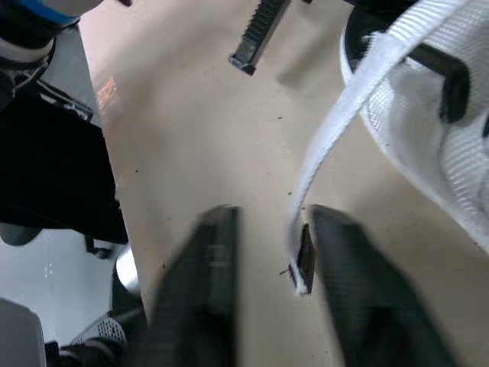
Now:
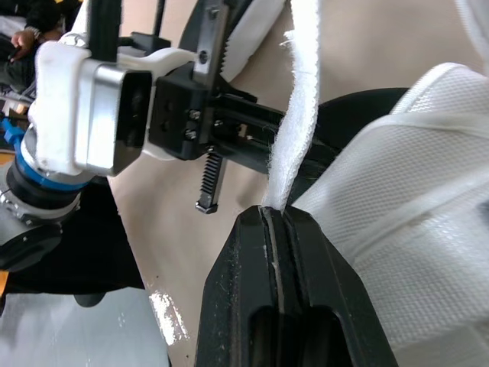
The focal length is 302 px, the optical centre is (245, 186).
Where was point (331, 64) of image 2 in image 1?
out of view
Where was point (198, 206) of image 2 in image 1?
[232, 58]
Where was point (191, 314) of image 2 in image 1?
[176, 214]
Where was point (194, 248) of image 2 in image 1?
[199, 135]
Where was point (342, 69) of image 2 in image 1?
out of view
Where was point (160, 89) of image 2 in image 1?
out of view
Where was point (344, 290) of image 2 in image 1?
on the gripper
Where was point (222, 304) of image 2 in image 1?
on the gripper
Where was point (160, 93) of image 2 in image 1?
out of view
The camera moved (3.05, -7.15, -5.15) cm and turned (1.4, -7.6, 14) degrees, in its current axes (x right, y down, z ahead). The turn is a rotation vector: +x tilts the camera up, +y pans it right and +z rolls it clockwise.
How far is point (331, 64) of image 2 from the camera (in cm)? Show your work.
Same point in image 1: out of view, so can't triangulate
Estimated depth ≈ 18.7 cm
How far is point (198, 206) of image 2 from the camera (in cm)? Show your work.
Same point in image 1: (232, 58)
Lens distortion: small
With the camera's turn undone = (232, 58) rotated by (-1.4, 7.6, -14) degrees = (242, 69)
Shift in y = 69 − 206 = -137 px
Pixels from centre = 69 − 186 = -117 px
Depth = (focal length × move down − pixels from centre × move ahead) / shift = (302 × (-7.15) − (-117) × (-5.15)) / (-137) = (-2159.3 − 602.55) / (-137) = -2761.85 / (-137) = 20.2 cm
